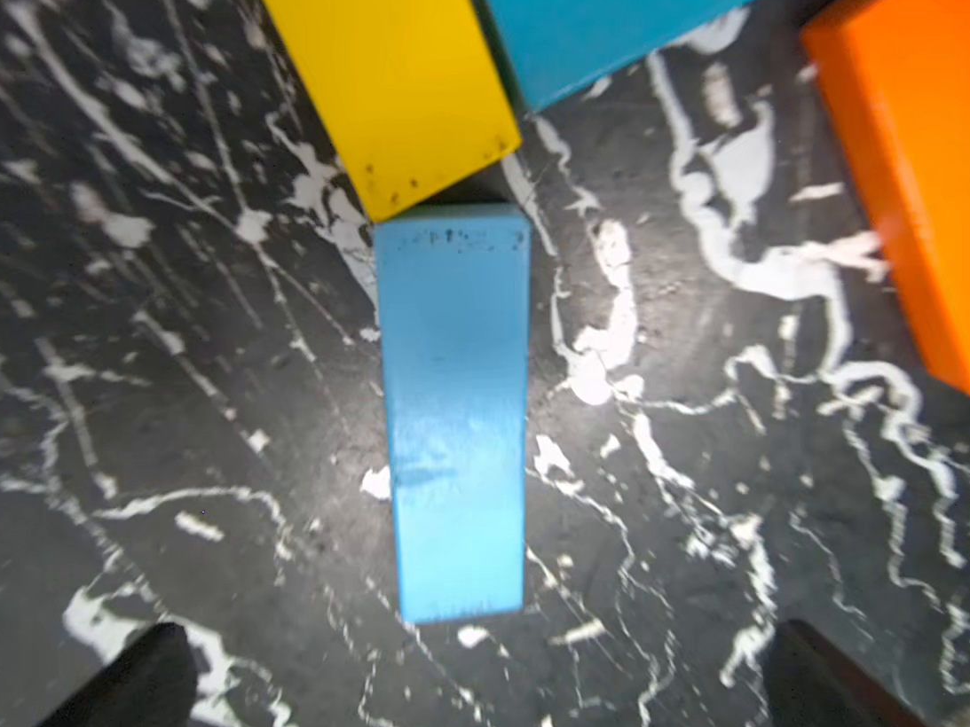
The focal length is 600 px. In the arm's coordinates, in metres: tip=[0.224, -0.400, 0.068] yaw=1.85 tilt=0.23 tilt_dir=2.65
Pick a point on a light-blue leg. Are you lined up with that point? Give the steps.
Light-blue leg: pixel (456, 416)
Where the gripper would land: (457, 514)
Offset right in the picture ≈ 0.000 m
Offset up in the picture ≈ 0.023 m
Picture right, in the arm's axes = (cos(yaw), sin(yaw)) = (cos(1.85), sin(1.85)) = (-0.276, 0.961)
Picture up, in the arm's axes = (-sin(yaw), cos(yaw)) = (-0.961, -0.276)
Move = offset right × picture right + offset up × picture up = 0.000 × (-0.276, 0.961) + 0.023 × (-0.961, -0.276) = (-0.022, -0.006) m
Goal = tip + move = (0.224, -0.400) + (-0.022, -0.006) = (0.202, -0.406) m
Length of the move = √((-0.022)² + (-0.006)²) = 0.023 m
Lined up (within 0.02 m)? 0.023 ≥ 0.02, so no
